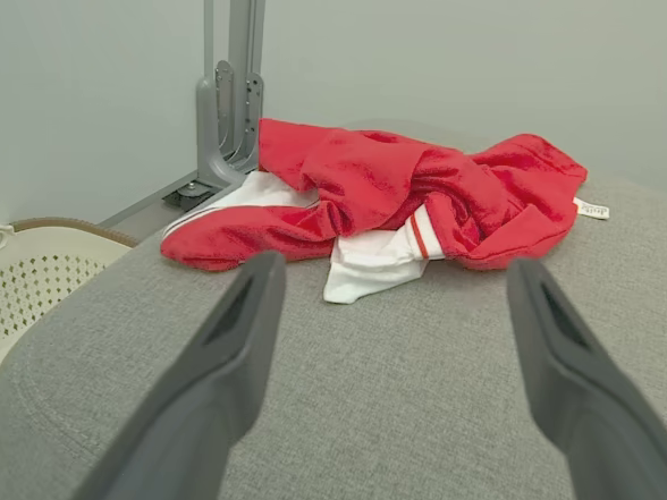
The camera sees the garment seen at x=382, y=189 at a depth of 0.344 m.
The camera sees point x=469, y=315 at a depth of 0.314 m.
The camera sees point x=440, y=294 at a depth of 0.327 m.
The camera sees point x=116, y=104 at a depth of 0.774 m.
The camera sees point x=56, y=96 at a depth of 0.683 m.
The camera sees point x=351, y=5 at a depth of 0.870 m.
